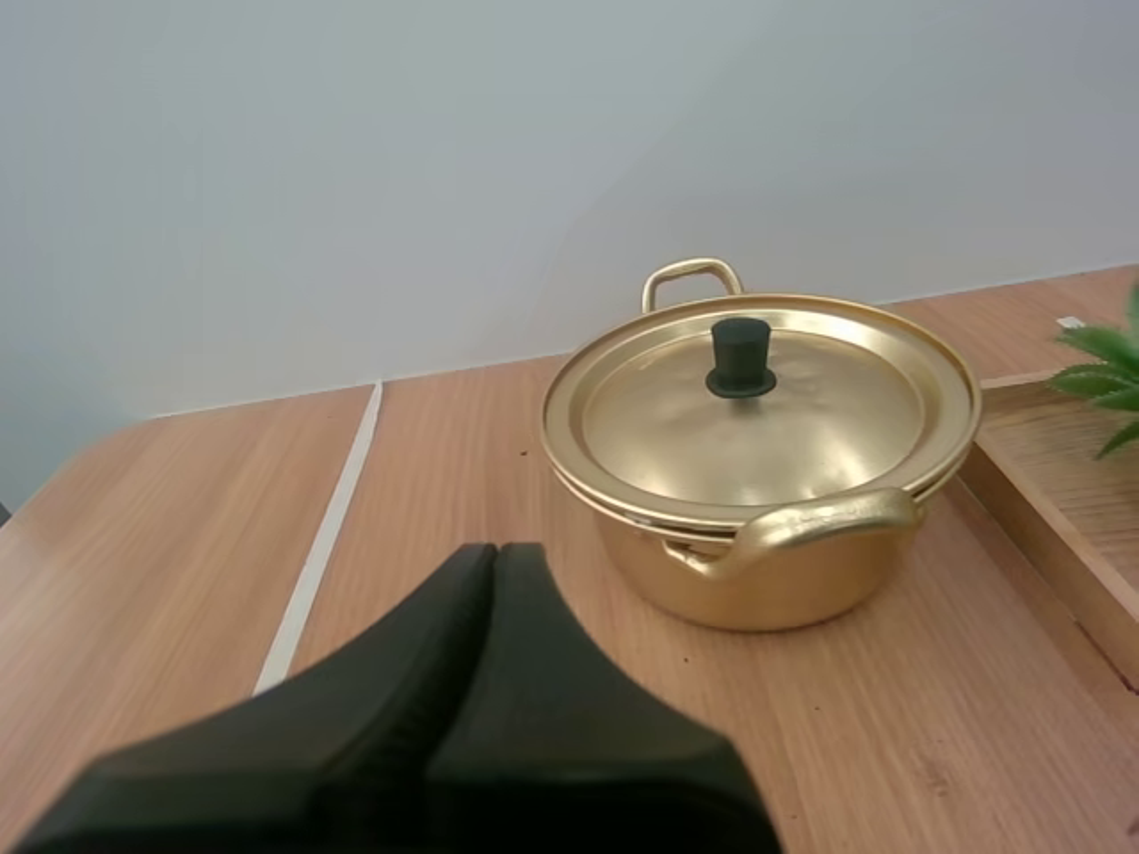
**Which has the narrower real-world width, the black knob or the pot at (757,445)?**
The black knob.

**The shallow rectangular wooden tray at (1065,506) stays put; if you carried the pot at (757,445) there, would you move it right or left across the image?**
Right.

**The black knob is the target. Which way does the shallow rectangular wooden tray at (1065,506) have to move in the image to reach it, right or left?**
Left.

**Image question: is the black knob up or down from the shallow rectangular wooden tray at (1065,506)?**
Up.

